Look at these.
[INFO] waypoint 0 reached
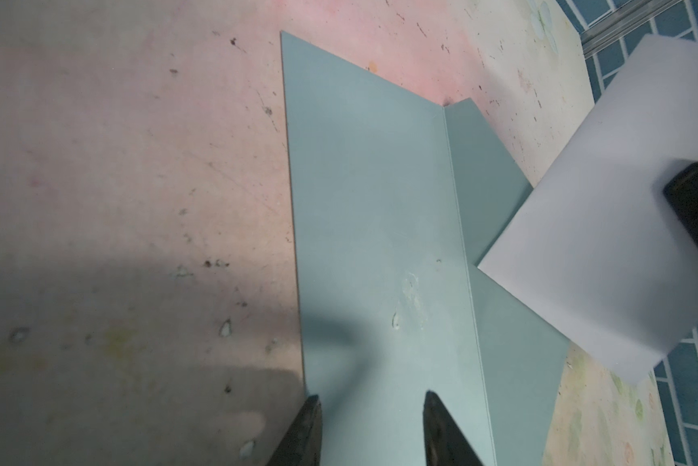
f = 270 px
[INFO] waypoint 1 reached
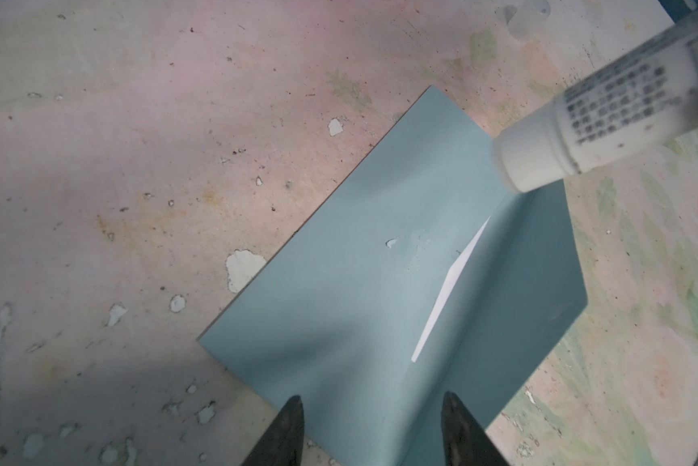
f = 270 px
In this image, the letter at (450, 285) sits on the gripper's right.
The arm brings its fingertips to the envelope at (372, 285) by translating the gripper 0.2 cm to the right, 0.1 cm up and 6.8 cm forward.
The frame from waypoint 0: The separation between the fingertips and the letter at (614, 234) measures 14.0 cm.
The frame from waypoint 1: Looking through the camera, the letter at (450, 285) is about 16.9 cm away.
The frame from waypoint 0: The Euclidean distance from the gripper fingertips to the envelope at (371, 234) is 6.7 cm.
